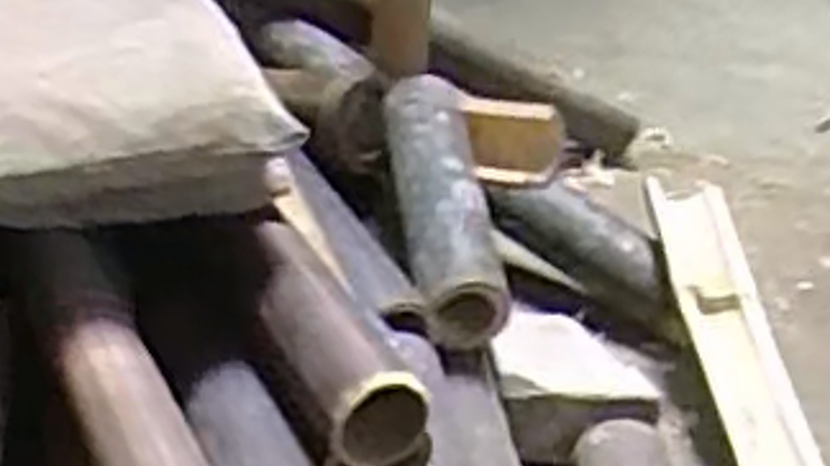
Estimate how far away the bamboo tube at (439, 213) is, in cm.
110.1
